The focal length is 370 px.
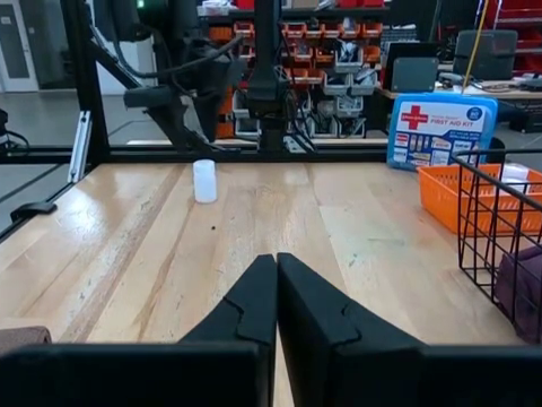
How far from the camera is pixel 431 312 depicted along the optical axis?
13.77 inches

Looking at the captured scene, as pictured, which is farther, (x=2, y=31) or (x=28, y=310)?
(x=2, y=31)

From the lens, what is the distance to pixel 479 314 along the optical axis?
34.9 centimetres

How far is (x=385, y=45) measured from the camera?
246.7 centimetres

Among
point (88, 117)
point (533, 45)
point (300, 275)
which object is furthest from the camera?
point (533, 45)

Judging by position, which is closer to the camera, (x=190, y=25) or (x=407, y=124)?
(x=190, y=25)

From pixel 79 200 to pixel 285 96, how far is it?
0.405m

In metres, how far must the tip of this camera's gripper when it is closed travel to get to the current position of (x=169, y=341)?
0.233

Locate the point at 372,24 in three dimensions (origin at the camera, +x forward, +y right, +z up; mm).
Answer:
(2397, 635, 1136)

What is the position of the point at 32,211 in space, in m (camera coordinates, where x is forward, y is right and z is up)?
(0.514, -0.355, -0.012)

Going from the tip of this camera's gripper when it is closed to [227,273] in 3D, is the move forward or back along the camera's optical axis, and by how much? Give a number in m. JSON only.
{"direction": "forward", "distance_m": 0.286}

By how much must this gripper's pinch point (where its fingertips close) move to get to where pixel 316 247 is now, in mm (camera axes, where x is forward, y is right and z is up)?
(341, 53, -33)

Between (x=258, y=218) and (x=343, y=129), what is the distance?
2.215 m

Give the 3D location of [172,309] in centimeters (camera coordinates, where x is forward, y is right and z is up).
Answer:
(34.1, -9.4, -10.0)

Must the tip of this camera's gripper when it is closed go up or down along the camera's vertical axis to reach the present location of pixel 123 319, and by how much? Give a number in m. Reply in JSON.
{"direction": "down", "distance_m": 0.087}

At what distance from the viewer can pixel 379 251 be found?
445mm

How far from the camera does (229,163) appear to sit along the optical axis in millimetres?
749

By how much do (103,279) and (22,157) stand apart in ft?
1.727

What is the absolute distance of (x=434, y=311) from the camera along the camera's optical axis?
0.350 metres

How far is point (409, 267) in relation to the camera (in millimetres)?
414

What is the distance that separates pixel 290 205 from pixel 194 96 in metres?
0.211

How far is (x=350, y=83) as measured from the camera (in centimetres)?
242.1

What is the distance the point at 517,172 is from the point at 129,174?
621mm

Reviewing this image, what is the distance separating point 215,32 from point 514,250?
9.069ft

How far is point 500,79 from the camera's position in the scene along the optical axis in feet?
10.326

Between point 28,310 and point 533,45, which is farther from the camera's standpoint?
point 533,45

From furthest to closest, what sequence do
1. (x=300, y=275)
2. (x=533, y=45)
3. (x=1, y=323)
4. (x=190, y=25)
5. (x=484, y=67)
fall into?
1. (x=533, y=45)
2. (x=484, y=67)
3. (x=190, y=25)
4. (x=1, y=323)
5. (x=300, y=275)
